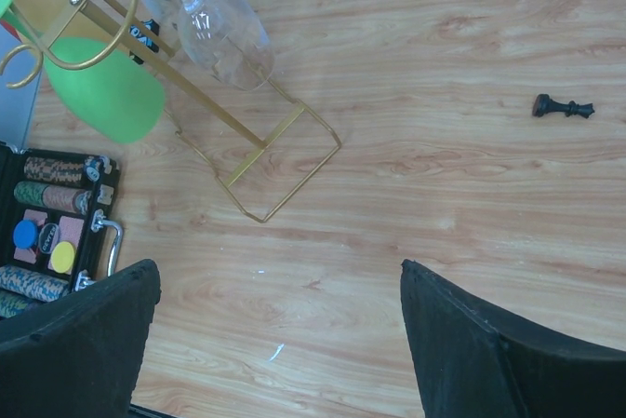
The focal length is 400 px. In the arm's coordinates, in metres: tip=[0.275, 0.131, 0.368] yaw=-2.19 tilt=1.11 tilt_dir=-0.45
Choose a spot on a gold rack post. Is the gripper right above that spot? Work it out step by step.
Gold rack post: pixel (44, 47)
Going straight down, the gripper lands at: (386, 294)
Offset right in the picture: about -0.174 m
Offset up in the picture: about 0.152 m
Picture right, in the arm's axes = (cos(yaw), sin(yaw)) = (cos(-2.19), sin(-2.19)) = (-0.580, -0.814)
Picture up, in the arm's axes = (-sin(yaw), cos(yaw)) = (0.814, -0.580)
Move = offset right * picture right + offset up * picture up = -0.174 * (-0.580, -0.814) + 0.152 * (0.814, -0.580) = (0.225, 0.053) m
Goal = tip + move = (0.275, 0.131) + (0.225, 0.053) = (0.500, 0.184) m
Distance to move = sqrt(0.225^2 + 0.053^2) = 0.231 m
Lined up (within 0.02 m)? 0.231 >= 0.02, so no
